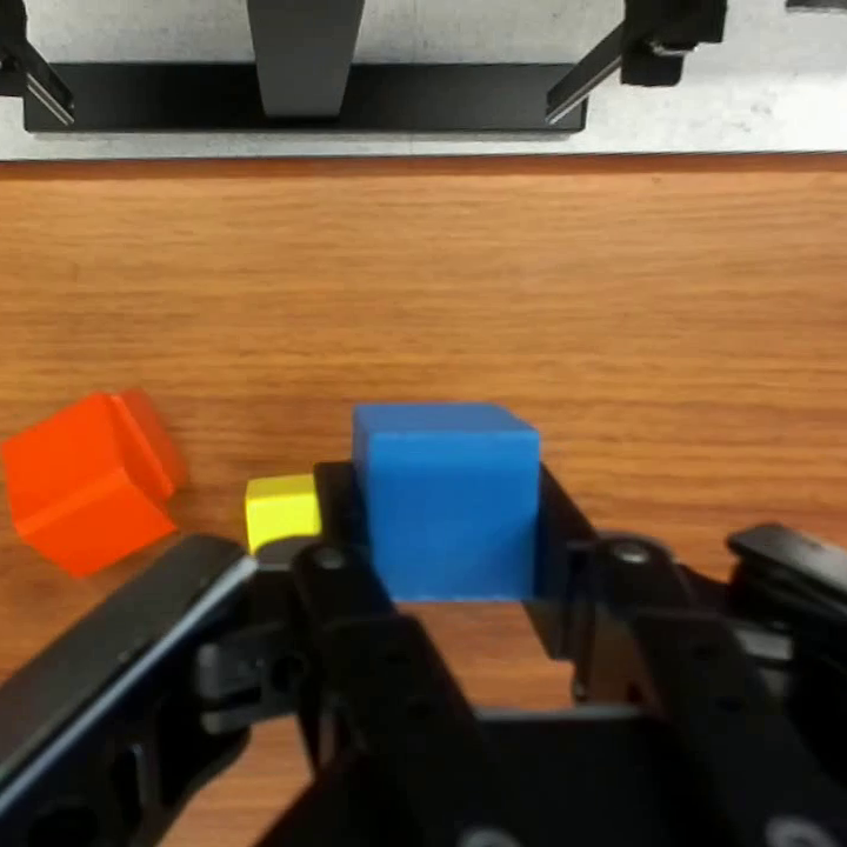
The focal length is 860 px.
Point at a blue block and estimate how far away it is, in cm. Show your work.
Position in the image: (448, 505)
Edges: (364, 503), (540, 503)
Apparent size = 540 - 364 = 176 px
True size ≈ 3.1 cm
Distance = focal length * true size / apparent size = 860 * 3.1 / 176 = 15.1 cm
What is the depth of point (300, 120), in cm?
80.8
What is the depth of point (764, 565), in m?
0.128
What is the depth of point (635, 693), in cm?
10.3
